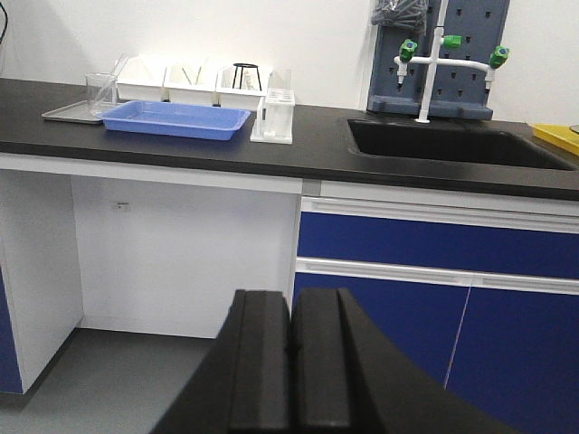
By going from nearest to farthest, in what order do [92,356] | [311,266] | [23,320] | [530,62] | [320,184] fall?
[320,184] → [311,266] → [23,320] → [92,356] → [530,62]

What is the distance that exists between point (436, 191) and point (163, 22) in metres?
1.10

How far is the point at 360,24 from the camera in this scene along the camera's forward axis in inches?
58.61

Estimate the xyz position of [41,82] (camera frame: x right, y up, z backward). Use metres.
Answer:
(-0.854, 0.421, -1.560)

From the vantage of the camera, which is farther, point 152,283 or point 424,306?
point 152,283

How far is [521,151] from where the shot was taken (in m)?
1.28

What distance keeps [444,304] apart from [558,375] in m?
0.35

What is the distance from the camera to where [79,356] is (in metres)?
1.42

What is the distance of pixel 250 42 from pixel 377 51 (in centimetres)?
42.9

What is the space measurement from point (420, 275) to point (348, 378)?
96.3 centimetres

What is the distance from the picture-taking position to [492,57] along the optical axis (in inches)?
46.97

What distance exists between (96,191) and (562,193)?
119.7 centimetres

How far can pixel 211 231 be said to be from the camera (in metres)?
1.37

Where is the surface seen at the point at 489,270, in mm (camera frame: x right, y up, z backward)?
(442, -147, -989)

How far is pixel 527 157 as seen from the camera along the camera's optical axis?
1244mm

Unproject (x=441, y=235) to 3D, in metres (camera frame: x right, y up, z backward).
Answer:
(0.326, -0.068, -0.961)

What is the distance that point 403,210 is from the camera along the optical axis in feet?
3.09

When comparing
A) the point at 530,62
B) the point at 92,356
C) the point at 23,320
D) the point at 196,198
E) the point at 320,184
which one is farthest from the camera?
the point at 530,62

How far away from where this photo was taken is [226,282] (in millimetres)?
1438

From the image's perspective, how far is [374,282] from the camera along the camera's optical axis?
1.01 metres

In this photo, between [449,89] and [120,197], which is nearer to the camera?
[120,197]

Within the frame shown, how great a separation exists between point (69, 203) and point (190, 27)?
0.70m

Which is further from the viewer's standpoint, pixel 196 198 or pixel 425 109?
pixel 425 109
